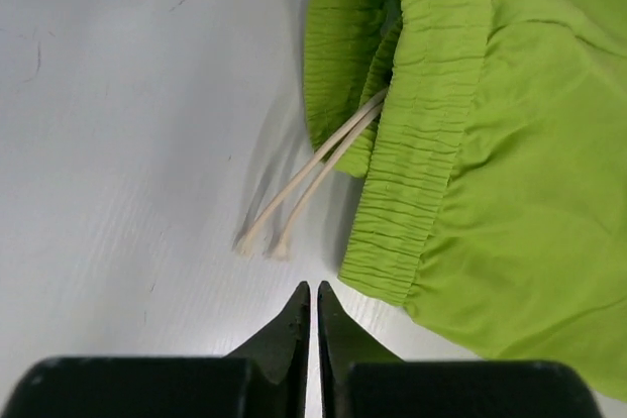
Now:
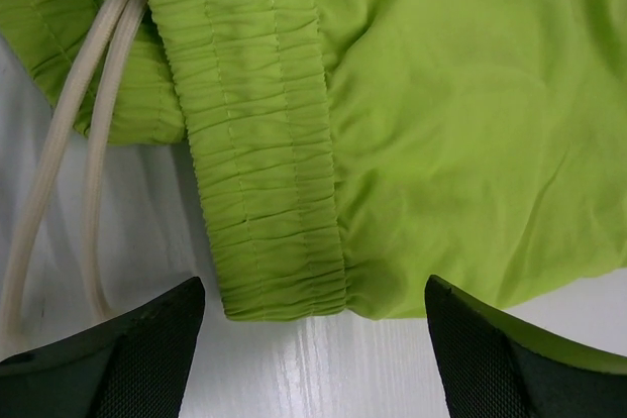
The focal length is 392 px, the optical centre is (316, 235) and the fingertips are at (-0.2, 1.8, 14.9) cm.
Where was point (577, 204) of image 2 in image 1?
[619, 335]
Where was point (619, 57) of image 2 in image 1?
out of view
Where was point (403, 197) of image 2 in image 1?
[465, 260]
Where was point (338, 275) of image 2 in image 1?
[406, 285]
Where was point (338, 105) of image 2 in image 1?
[449, 196]
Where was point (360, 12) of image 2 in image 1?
[483, 155]
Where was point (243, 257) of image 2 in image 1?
[362, 251]
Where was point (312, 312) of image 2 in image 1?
[383, 297]
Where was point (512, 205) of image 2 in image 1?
[543, 302]
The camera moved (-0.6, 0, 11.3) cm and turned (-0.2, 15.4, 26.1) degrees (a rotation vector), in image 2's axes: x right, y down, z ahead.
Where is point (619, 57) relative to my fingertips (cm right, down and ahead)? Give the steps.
In image 1: out of view, so can't triangulate
Estimated depth: about 22.7 cm
Right of the camera: about 17.7 cm
Down from the camera: about -10.3 cm
From the fingertips = (right, down, depth) - fingertips = (17.7, -10.3, 22.7) - (-0.2, 1.8, 14.9) = (17.9, -12.1, 7.8) cm
Would closing now pinch that exact spot? no
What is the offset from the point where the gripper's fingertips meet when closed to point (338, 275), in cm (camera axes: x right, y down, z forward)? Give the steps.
In image 1: (406, 285)
Lens distortion: too large to triangulate
Estimated depth: about 14.1 cm
Right of the camera = (x - centre x) * depth / focal length = (338 - 316) * 14.1 / 392 = 0.8 cm
Down from the camera = (y - centre y) * depth / focal length = (275 - 235) * 14.1 / 392 = 1.4 cm
From the fingertips = (right, down, depth) - fingertips = (0.8, 1.4, 14.1) - (-0.2, 1.8, 14.9) = (1.0, -0.4, -0.8) cm
Would closing now pinch that exact spot? yes
